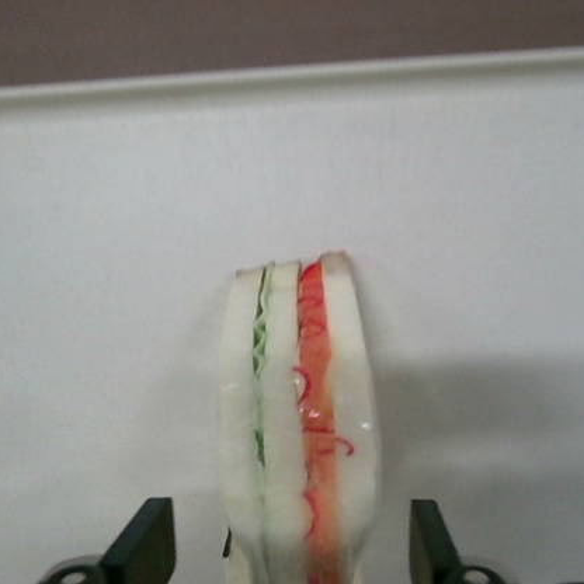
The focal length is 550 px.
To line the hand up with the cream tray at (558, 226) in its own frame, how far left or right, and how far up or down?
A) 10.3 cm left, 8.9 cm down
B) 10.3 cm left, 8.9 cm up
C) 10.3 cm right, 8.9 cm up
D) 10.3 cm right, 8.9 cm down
C
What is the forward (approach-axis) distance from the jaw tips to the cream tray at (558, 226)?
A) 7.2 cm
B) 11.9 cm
A
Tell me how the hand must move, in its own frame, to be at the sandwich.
0.2 cm right, 1.9 cm up, 0.6 cm back.
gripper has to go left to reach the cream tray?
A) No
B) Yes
A
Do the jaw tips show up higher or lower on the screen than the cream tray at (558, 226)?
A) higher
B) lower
B
